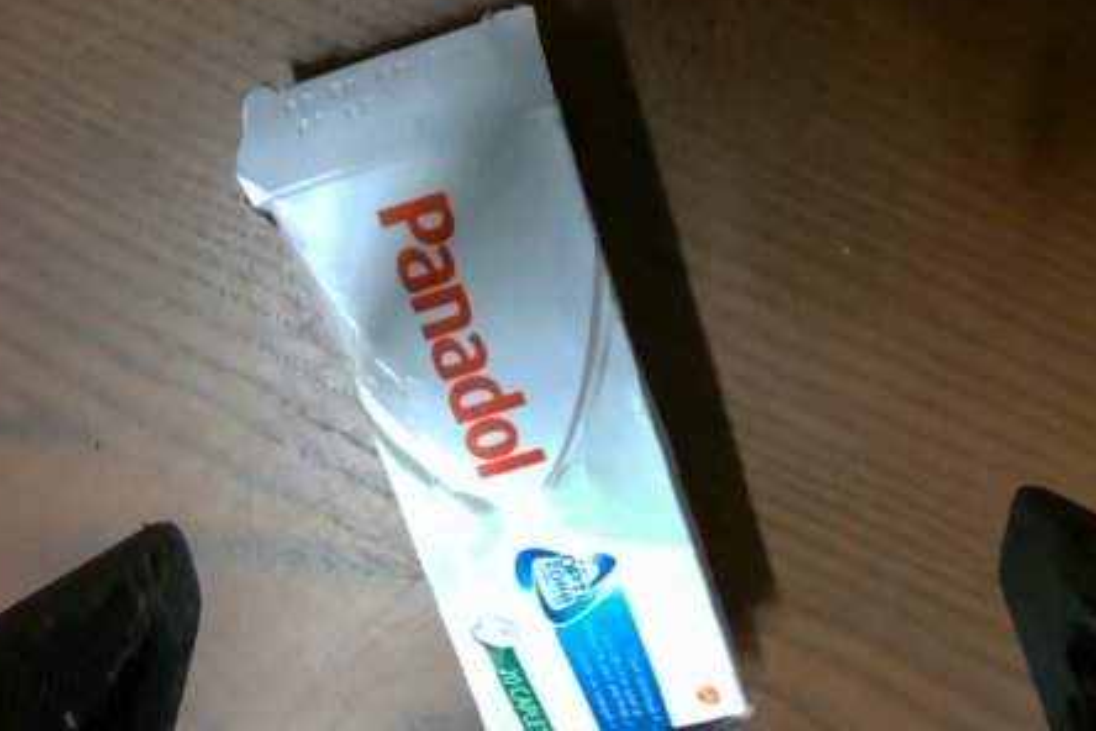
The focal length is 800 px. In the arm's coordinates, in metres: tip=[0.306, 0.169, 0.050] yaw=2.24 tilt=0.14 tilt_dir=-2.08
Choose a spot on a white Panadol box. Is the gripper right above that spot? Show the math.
White Panadol box: at (507, 470)
Where the gripper would land: (597, 436)
Gap right in the image ≈ -0.014 m
Gap up in the image ≈ -0.005 m
Image right, in the arm's axes = (cos(yaw), sin(yaw)) = (cos(2.24), sin(2.24)) = (-0.620, 0.784)
Image up, in the arm's axes = (-sin(yaw), cos(yaw)) = (-0.784, -0.620)
Move = gap right × image right + gap up × image up = -0.014 × (-0.620, 0.784) + (-0.005) × (-0.784, -0.620) = (0.013, -0.008) m
Goal = tip + move = (0.306, 0.169) + (0.013, -0.008) = (0.319, 0.161) m
Length of the move = √(0.013² + (-0.008)²) = 0.015 m
Lined up (within 0.02 m)? 0.015 < 0.02, so yes
